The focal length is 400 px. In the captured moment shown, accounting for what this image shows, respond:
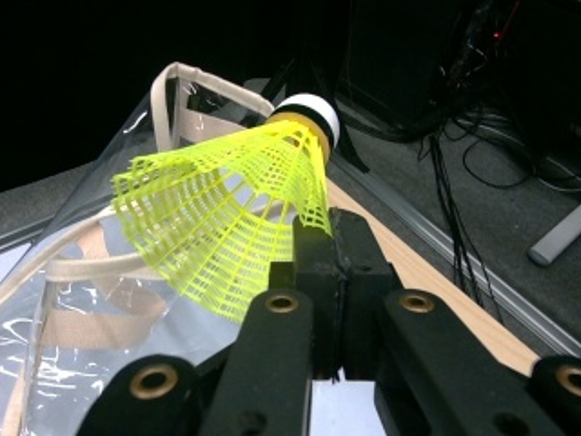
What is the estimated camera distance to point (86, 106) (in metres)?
1.229

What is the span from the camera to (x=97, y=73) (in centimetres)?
118.2

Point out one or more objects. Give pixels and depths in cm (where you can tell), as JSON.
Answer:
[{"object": "bag", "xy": [44, 318], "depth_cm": 25.5}, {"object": "shuttlecock", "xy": [222, 218]}]

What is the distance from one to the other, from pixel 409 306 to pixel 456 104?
5.970ft

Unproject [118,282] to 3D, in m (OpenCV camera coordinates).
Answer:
(-0.122, 0.046, 0.280)

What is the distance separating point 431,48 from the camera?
137.7cm

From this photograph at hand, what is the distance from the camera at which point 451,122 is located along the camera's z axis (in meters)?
1.738

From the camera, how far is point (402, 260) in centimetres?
45.6

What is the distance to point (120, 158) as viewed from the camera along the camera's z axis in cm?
31.1

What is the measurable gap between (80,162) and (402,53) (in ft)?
3.978

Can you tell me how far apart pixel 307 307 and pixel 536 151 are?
1.758m

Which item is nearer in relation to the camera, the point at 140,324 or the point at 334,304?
the point at 334,304

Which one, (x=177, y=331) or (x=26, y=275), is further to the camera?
(x=177, y=331)

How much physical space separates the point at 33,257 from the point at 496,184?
1545mm

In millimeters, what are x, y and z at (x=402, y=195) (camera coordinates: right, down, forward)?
(406, -82, 1430)

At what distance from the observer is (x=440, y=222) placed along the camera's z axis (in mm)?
1358

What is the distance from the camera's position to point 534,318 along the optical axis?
1127 mm
